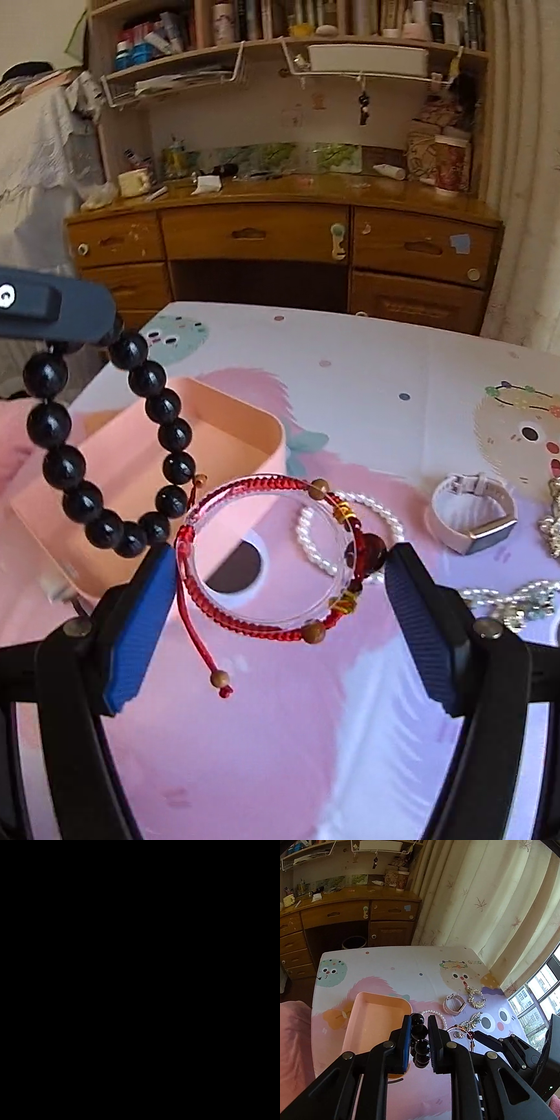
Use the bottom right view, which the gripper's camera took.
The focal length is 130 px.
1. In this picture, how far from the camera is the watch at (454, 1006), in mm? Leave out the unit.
376
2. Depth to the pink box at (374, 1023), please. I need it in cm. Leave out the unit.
28.4
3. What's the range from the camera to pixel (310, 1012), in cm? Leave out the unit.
44.6
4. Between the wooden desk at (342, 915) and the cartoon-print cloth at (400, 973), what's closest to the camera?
cartoon-print cloth
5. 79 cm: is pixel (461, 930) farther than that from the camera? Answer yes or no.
No.
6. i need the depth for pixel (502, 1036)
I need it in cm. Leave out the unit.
34.0
